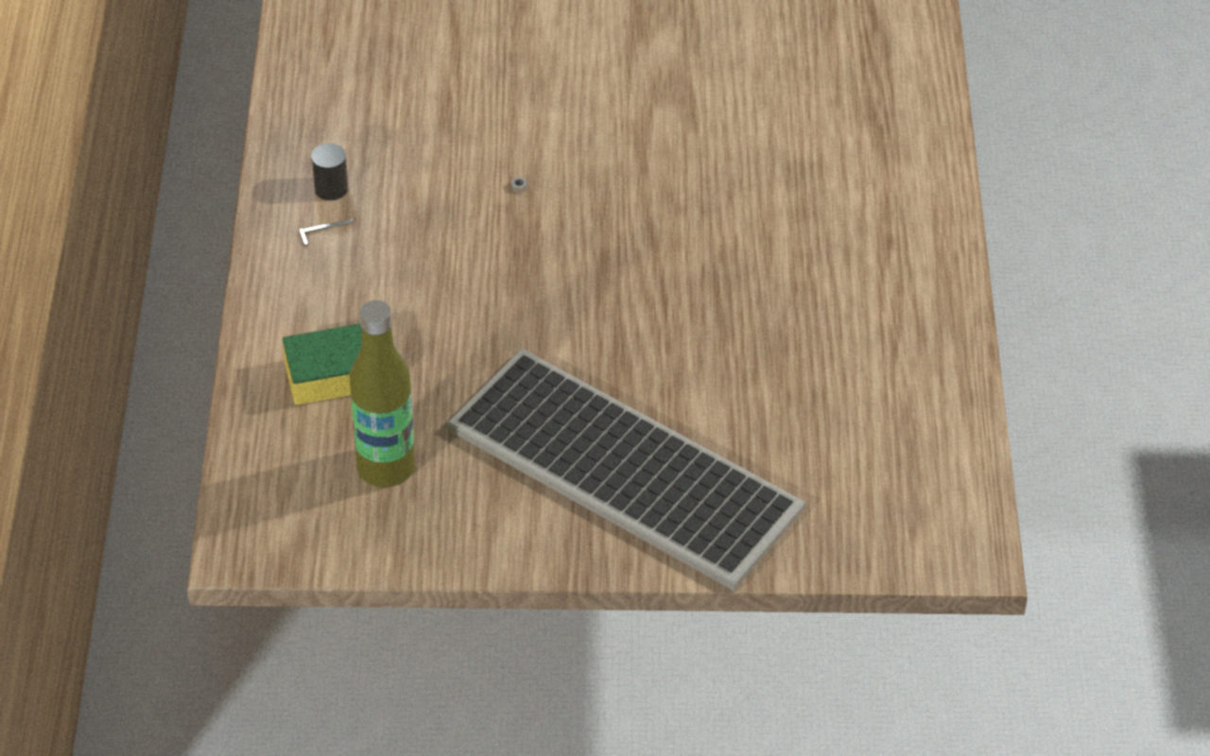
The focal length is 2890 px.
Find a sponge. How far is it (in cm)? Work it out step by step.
Location: (321, 362)
Edge pixels: (320, 330), (332, 398)
Apparent size = √((332 - 320)² + (398 - 330)²) = 69 px
Physical size ≈ 7.4 cm
Depth = focal length × physical size / apparent size = 2890 × 7.4 / 69 = 309.9 cm
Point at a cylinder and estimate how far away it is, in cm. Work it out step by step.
Location: (330, 172)
Edge pixels: (327, 143), (332, 200)
Apparent size = √((332 - 327)² + (200 - 143)²) = 57 px
Physical size ≈ 6.3 cm
Depth = focal length × physical size / apparent size = 2890 × 6.3 / 57 = 319.4 cm
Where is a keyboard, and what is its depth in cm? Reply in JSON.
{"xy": [628, 468], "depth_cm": 294.8}
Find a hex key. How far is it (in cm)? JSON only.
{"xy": [321, 228], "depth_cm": 319.1}
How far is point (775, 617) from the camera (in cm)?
367.8
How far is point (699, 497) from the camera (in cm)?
292.4
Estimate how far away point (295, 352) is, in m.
3.02
